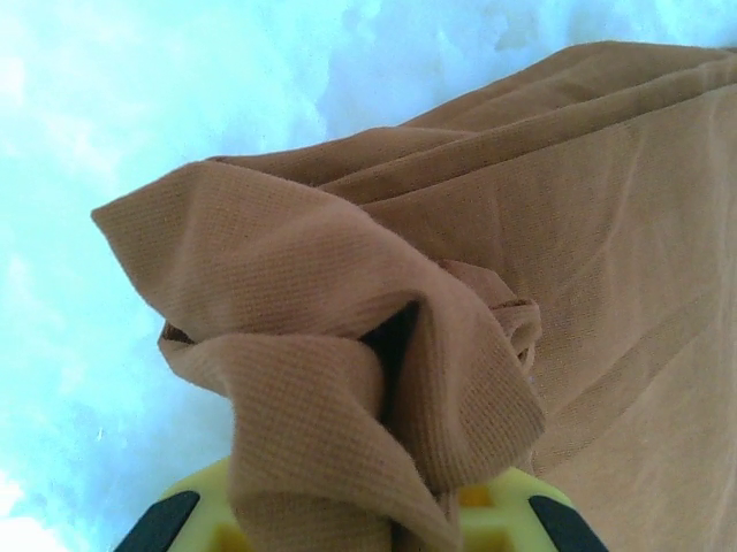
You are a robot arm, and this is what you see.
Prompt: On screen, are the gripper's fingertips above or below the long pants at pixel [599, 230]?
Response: below

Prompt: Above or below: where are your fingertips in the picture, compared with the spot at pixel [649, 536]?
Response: above

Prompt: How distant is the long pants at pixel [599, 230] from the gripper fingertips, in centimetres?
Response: 11.7

